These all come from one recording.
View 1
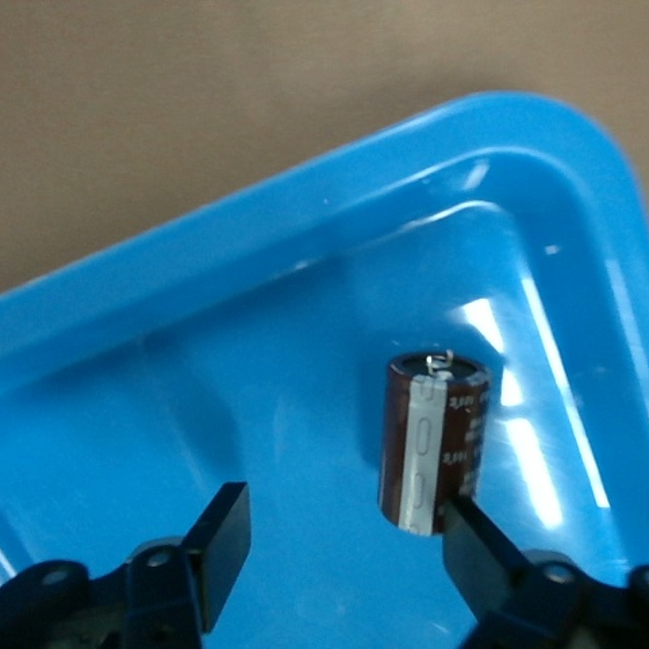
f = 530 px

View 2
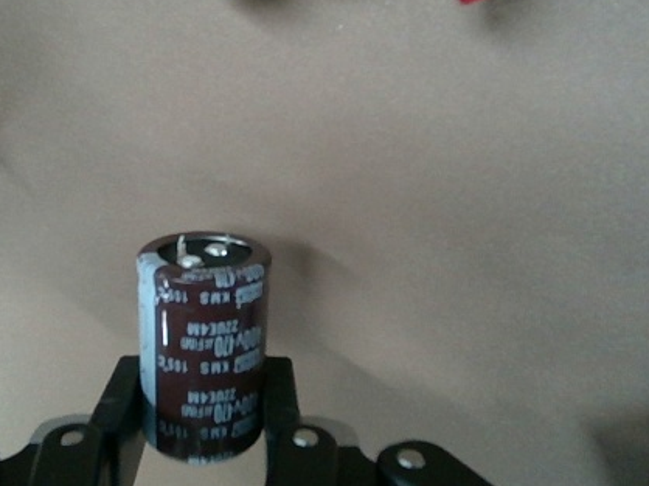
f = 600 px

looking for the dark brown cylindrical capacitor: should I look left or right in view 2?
left
